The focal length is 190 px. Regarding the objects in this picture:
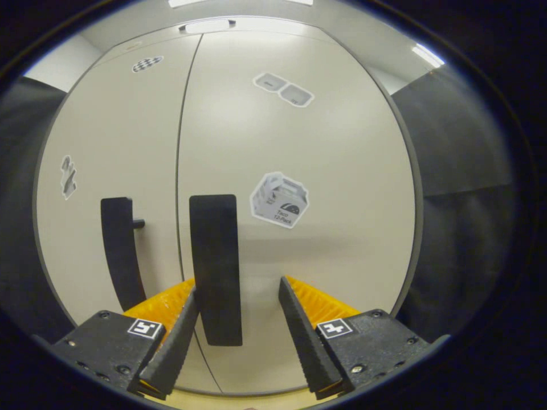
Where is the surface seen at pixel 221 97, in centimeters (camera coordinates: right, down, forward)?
(-4.3, -11.5, 13.7)

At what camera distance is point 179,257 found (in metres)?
0.128

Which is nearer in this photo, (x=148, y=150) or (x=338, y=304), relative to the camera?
(x=338, y=304)

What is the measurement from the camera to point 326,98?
0.505 ft

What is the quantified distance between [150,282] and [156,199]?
0.087 m

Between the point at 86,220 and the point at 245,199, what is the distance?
0.539ft

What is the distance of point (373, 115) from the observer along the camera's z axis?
16.2 cm

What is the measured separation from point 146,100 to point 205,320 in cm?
23.7

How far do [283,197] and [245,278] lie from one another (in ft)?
0.257

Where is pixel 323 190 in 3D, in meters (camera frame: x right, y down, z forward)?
(0.042, -0.014, 0.147)

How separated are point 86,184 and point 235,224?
0.168 meters

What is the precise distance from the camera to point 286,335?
138 mm

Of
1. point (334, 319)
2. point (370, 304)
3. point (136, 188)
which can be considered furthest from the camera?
point (370, 304)

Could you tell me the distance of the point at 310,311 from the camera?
0.089m

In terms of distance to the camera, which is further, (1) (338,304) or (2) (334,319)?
(1) (338,304)

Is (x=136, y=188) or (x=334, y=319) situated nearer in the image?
(x=334, y=319)

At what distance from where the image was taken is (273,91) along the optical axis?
14.5 centimetres

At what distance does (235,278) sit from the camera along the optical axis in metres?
0.103

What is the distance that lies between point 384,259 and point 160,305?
0.198 m

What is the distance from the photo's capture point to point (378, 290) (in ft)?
0.507

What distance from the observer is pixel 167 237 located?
12.6 cm

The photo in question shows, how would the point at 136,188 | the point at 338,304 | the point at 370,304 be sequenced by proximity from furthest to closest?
the point at 370,304 → the point at 136,188 → the point at 338,304

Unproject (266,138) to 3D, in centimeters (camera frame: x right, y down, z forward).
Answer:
(-0.4, -6.2, 14.2)
